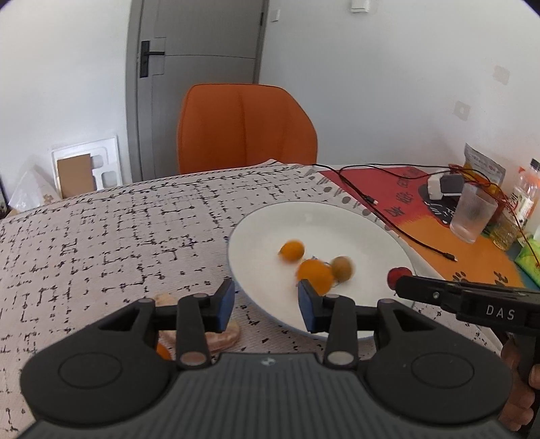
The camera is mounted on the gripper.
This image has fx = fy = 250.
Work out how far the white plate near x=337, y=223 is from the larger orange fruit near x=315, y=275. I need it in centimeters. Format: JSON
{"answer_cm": 12.0}
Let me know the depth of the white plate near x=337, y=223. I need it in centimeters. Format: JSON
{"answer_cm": 32.7}
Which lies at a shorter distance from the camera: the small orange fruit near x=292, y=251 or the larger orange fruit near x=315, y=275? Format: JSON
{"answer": "larger orange fruit"}
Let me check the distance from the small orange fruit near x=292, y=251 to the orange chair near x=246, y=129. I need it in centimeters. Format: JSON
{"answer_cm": 59.1}
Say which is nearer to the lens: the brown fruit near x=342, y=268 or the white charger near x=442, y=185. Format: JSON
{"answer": "brown fruit"}
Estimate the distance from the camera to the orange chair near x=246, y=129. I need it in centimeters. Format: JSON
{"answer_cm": 76.0}
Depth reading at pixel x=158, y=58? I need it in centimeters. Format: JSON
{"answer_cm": 115.2}
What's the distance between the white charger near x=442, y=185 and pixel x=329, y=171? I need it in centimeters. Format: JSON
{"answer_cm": 29.6}
